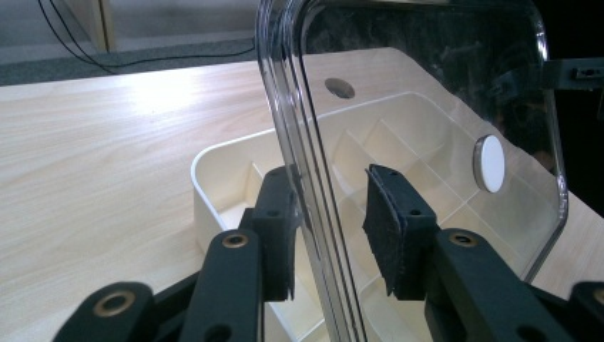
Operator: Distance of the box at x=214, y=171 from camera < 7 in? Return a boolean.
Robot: False
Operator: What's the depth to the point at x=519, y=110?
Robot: Around 10.2 in.
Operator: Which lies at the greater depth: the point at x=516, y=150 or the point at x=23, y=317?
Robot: The point at x=516, y=150 is farther.
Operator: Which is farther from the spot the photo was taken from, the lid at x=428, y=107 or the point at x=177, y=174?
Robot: Probably the point at x=177, y=174.
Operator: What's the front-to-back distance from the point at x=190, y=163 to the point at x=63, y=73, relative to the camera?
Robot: The point at x=63, y=73 is farther by 32.2 in.
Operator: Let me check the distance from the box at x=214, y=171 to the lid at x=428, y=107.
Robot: About 6.1 in apart.
